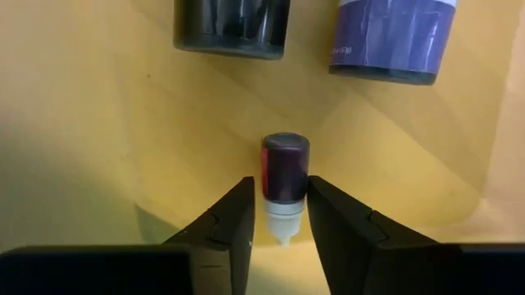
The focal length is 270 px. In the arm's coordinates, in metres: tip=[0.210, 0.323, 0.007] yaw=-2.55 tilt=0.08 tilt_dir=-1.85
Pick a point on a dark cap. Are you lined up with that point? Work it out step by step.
Dark cap: at (285, 167)
Spot straight below the gripper: (287, 193)
Offset right in the image ≈ -0.003 m
Offset up in the image ≈ 0.014 m
Image right, in the arm's axes = (cos(yaw), sin(yaw)) = (cos(-2.55), sin(-2.55)) = (-0.830, -0.558)
Image up, in the arm's axes = (-sin(yaw), cos(yaw)) = (0.558, -0.830)
Move = offset right × image right + offset up × image up = -0.003 × (-0.830, -0.558) + 0.014 × (0.558, -0.830) = (0.010, -0.010) m
Goal = tip + move = (0.210, 0.323) + (0.010, -0.010) = (0.220, 0.313) m
Distance to move = √(0.010² + (-0.010)²) = 0.014 m
Lined up (within 0.02 m)? 0.014 < 0.02, so yes
